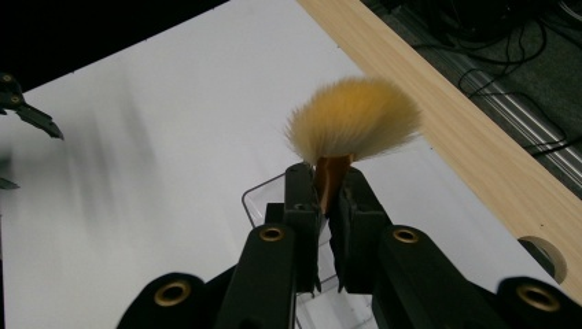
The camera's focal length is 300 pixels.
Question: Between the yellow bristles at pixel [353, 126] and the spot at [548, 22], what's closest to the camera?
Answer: The yellow bristles at pixel [353, 126], by the look of it.

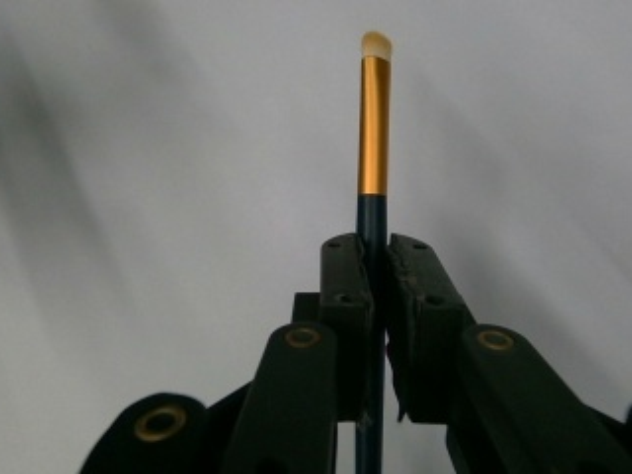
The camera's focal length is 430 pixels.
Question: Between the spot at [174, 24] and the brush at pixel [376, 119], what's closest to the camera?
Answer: The brush at pixel [376, 119], by the look of it.

